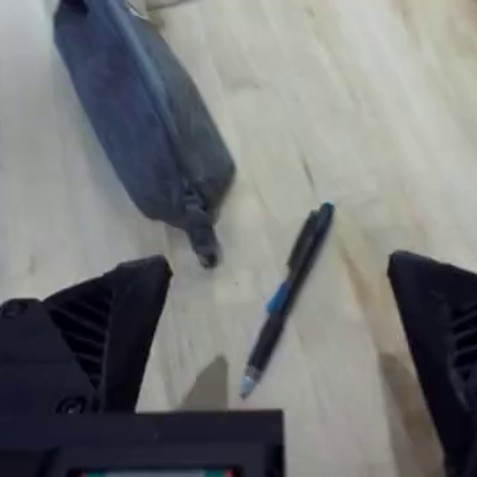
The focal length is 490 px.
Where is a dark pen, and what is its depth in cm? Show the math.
Position in the image: (292, 294)
Edge pixels: (241, 398), (326, 203)
Apparent span = √((326 − 241)² + (398 − 203)²) = 213 px
True span ≈ 14.6 cm
Distance = focal length × true span / apparent span = 490 × 14.6 / 213 = 33.6 cm
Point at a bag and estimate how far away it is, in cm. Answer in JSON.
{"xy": [145, 119], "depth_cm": 31.1}
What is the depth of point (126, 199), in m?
0.365
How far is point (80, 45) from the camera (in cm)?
34.8
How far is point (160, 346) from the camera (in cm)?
31.7
